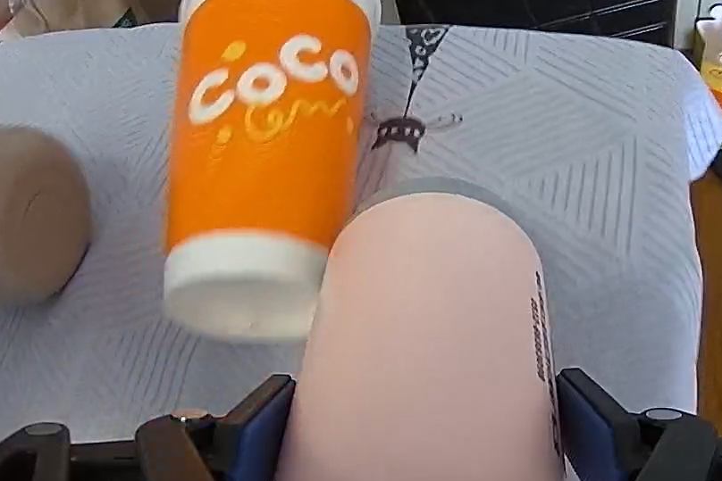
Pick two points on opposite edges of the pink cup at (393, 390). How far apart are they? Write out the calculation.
True span ≈ 5.0 cm
Opposite edges: (295, 395), (552, 383)
Span in pixels = √((552 - 295)² + (395 - 383)²) = 257 px
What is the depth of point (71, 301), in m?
0.257
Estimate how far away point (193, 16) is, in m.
0.241
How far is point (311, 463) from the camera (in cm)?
11.1
